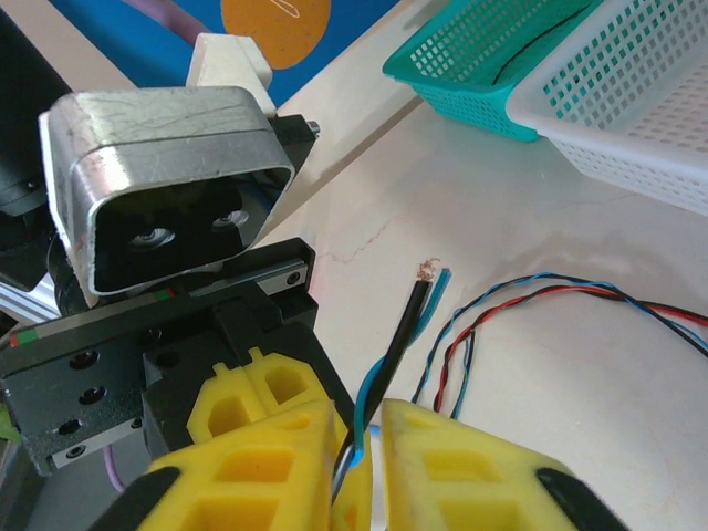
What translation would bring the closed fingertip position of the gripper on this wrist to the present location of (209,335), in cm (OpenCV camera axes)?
(-4.3, -1.3, 3.4)

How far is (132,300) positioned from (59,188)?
47 millimetres

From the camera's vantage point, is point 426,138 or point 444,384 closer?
point 444,384

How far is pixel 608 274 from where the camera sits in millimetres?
355

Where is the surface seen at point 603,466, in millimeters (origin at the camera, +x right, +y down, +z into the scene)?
(164, 131, 281)

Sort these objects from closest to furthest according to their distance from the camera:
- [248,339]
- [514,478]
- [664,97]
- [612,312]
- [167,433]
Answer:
[514,478]
[167,433]
[248,339]
[612,312]
[664,97]

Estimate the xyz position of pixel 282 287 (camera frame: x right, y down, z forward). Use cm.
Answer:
(-2.6, 0.8, 16.4)

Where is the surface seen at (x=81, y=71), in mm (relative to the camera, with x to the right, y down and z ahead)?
(-349, -251, 556)

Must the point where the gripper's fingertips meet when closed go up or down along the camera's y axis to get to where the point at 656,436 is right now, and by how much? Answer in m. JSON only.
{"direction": "down", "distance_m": 0.075}

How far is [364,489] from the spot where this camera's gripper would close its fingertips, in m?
0.036

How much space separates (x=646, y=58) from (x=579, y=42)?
8.0 centimetres

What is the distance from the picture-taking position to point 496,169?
0.507 m

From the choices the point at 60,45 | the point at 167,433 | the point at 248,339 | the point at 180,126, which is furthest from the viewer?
the point at 60,45

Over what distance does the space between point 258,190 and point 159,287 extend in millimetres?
63

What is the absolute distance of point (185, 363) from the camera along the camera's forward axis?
118 mm

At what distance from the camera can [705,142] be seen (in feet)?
1.212

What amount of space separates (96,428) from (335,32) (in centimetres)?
66.8

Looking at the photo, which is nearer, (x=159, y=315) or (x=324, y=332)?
(x=159, y=315)

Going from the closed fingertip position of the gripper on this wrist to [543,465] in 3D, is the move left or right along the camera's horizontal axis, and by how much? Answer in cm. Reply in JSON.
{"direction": "right", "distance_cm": 2.8}

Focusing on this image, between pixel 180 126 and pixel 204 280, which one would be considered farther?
pixel 204 280

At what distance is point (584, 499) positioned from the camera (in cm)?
5.7

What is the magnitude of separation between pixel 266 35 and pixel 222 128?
0.630m

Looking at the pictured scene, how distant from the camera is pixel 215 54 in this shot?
110 mm

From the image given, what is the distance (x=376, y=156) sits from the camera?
0.682 m

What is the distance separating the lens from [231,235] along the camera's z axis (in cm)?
10.8

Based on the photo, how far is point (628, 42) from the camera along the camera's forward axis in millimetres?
407

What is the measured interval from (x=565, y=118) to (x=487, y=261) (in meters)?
0.154
